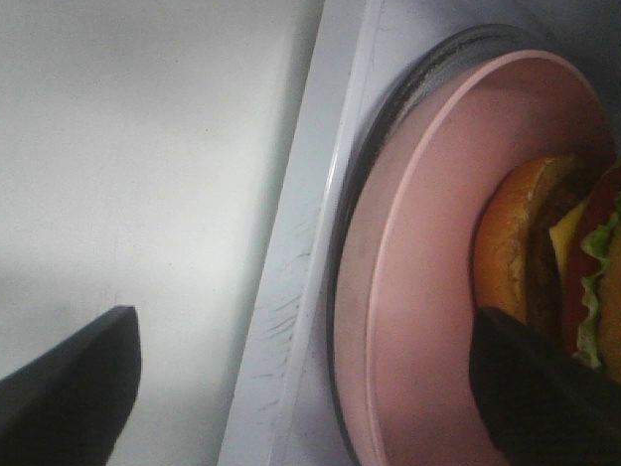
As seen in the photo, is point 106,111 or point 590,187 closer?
point 106,111

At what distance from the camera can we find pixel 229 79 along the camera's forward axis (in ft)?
0.67

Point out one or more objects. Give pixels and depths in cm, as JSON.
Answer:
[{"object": "burger", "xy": [566, 259], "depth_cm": 19.5}, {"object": "pink plate", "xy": [426, 289], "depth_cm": 22.1}]

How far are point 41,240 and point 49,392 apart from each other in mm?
103

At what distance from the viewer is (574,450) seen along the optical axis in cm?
8.3

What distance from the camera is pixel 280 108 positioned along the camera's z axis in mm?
223

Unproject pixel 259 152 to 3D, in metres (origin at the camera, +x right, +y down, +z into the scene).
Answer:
(-0.022, -0.036, 0.218)

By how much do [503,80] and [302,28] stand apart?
0.308ft

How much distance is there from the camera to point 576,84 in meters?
0.23

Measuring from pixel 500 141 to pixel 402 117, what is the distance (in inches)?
2.83

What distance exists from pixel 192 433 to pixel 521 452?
147 millimetres

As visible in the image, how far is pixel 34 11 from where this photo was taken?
0.16m

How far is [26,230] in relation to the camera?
16.3cm

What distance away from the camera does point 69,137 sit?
0.553 feet

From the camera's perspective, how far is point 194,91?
19.6 centimetres

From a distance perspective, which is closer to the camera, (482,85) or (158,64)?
(158,64)

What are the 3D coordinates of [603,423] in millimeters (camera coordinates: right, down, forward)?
(43, 28, 76)

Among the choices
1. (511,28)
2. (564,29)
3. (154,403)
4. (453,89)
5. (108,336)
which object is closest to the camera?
(108,336)
